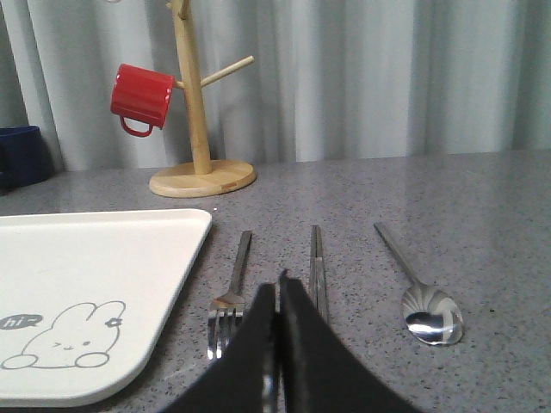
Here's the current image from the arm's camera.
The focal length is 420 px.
How far from the fork at column 229, row 298 is pixel column 122, row 353 in centimetres? Return JSON.
=> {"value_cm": 7.4}
Which sits closer to the camera, pixel column 269, row 399 or the fork at column 229, row 298, in this frame? Return JSON.
=> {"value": "pixel column 269, row 399"}
Answer this for the image: pixel column 122, row 353 closer to the camera than pixel column 415, row 99? Return JSON.
=> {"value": true}
what's the real distance pixel column 428, row 191 to pixel column 207, row 154
[centimetres] Return JSON.
=> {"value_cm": 29.6}
Does pixel column 77, row 138 lie farther from the camera than pixel column 428, row 191? Return JSON.
=> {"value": true}
What distance separates pixel column 214, row 175 from pixel column 415, row 99 in centimetres? Return JSON.
=> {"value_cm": 32.2}
How far is pixel column 207, row 154 from me, looking through this camera in centimetres? Return JSON.
=> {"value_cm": 59.7}
